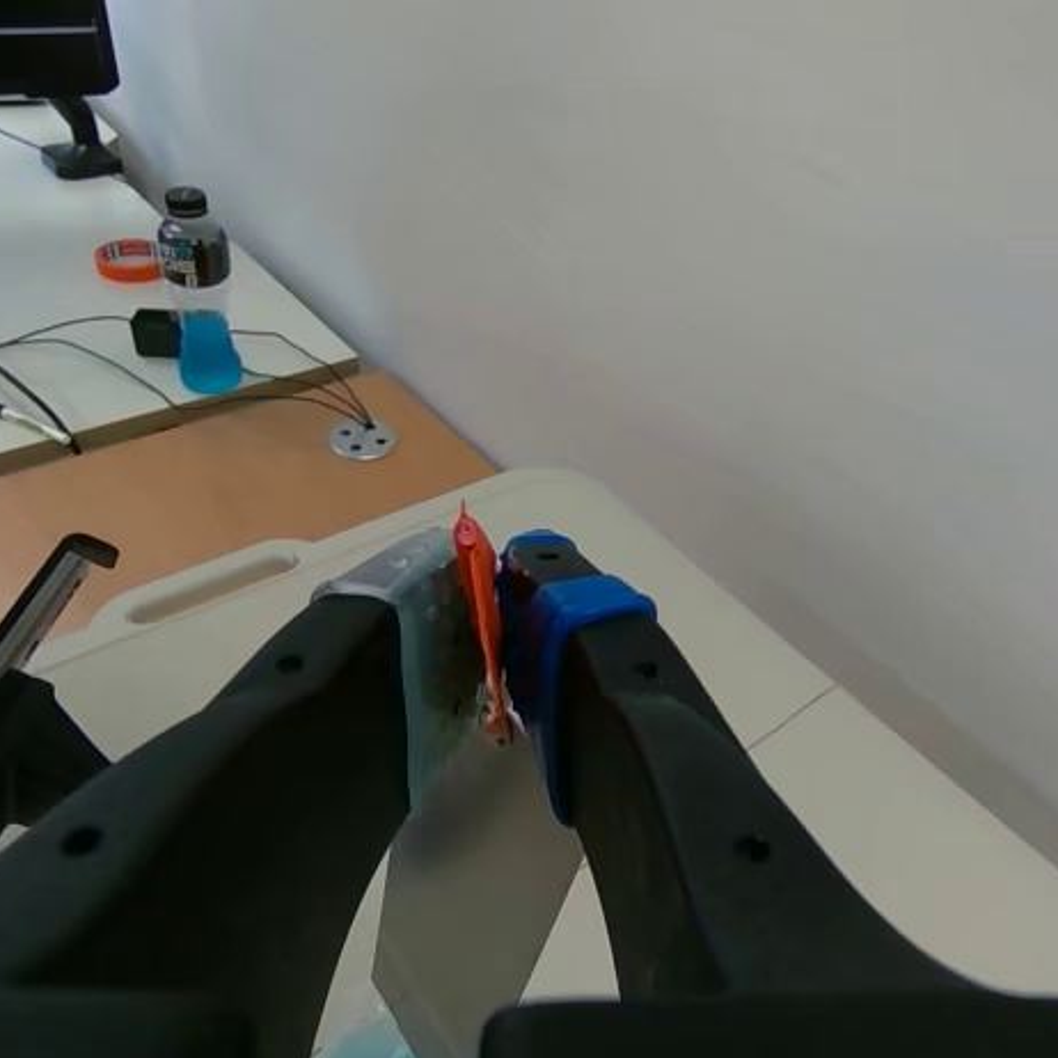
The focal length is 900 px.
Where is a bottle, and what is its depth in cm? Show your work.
Location: (195, 324)
Edges: (186, 186), (209, 393)
Apparent size = √((209 - 186)² + (393 - 186)²) = 208 px
Actual size ≈ 22.5 cm
Depth = focal length × actual size / apparent size = 900 × 22.5 / 208 = 97.4 cm
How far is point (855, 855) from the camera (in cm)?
45.5
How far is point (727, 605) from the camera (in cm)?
57.7
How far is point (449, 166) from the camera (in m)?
0.868
